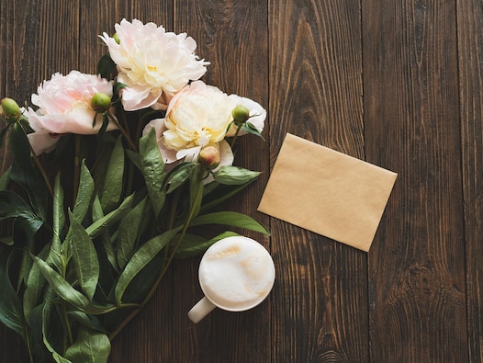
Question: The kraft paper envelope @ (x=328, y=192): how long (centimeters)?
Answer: 15.3 cm

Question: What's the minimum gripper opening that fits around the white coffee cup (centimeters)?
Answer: 9.1 cm

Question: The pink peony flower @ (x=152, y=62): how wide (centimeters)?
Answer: 12.9 cm

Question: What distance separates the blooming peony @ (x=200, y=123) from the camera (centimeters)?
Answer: 99.8 cm

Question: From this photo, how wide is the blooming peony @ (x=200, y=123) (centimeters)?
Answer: 14.5 cm

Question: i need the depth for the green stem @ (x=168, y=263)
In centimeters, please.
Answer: 103.1 cm

